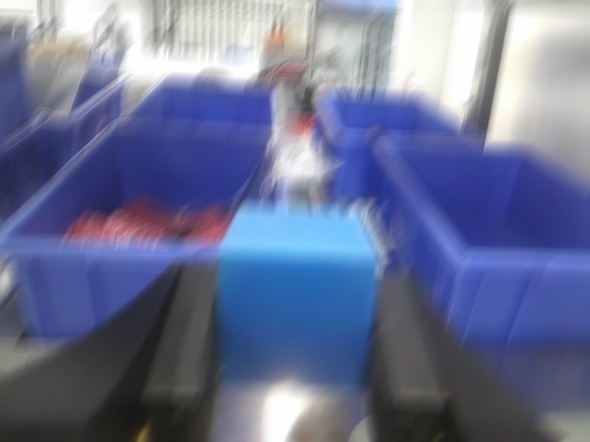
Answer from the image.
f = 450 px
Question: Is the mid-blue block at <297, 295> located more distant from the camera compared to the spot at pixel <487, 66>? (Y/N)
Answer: N

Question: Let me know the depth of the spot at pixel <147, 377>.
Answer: around 7.9 centimetres

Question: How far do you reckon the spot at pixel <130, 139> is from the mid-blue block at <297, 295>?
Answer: around 89.4 centimetres

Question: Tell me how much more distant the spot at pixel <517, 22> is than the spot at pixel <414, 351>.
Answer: around 115.2 centimetres

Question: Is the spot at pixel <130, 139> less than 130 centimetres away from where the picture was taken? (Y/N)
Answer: Y

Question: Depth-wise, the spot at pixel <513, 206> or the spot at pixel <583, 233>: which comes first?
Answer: the spot at pixel <583, 233>

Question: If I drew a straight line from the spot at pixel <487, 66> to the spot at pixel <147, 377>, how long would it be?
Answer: around 136.7 centimetres

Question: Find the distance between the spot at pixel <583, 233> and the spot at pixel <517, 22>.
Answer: around 70.4 centimetres

